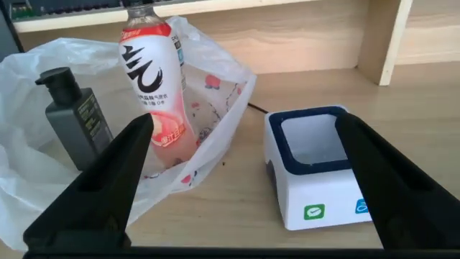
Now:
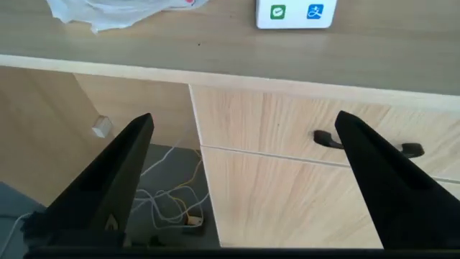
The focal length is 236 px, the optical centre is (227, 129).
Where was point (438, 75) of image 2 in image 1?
out of view
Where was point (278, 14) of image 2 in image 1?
[315, 214]
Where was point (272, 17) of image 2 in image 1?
[306, 218]
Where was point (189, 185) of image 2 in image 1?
out of view
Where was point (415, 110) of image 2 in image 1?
out of view
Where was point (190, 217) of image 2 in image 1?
out of view
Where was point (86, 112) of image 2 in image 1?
hidden
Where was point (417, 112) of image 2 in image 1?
out of view
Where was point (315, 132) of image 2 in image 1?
out of view
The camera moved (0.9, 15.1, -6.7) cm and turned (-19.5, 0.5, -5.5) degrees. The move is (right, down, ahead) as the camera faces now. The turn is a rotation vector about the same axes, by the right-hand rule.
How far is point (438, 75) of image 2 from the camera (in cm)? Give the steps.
In image 1: out of view, so can't triangulate
Estimated depth ≈ 26.1 cm
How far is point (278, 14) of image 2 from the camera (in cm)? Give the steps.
In image 1: (315, 214)
Lens distortion: small
Without the rotation = (315, 214) rotated by (19.5, -0.5, 5.5) degrees = (303, 138)
Shift in y = 138 − 14 = 124 px
Pixels from centre = 138 − 129 = 9 px
Depth = (focal length × move down − pixels from centre × move ahead) ÷ shift = (236 × 15.1 − 9 × (-6.7)) ÷ 124 = (3563.6 − (-60.3)) ÷ 124 = 3623.9 ÷ 124 = 29.2 cm
